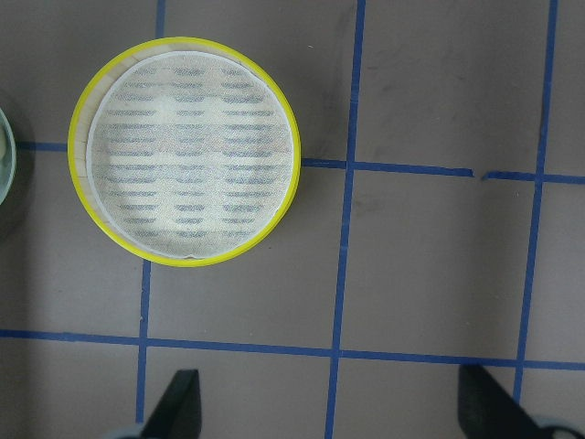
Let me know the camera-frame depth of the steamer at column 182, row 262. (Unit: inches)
Around 16.8 in.
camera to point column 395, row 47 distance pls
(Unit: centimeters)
About 51.7 cm.
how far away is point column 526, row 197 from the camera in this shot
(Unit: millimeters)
I'd estimate 531 mm.
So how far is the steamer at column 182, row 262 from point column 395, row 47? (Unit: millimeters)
approx 358 mm
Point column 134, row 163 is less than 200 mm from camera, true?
No
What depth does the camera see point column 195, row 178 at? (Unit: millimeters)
Somewhere near 436 mm.
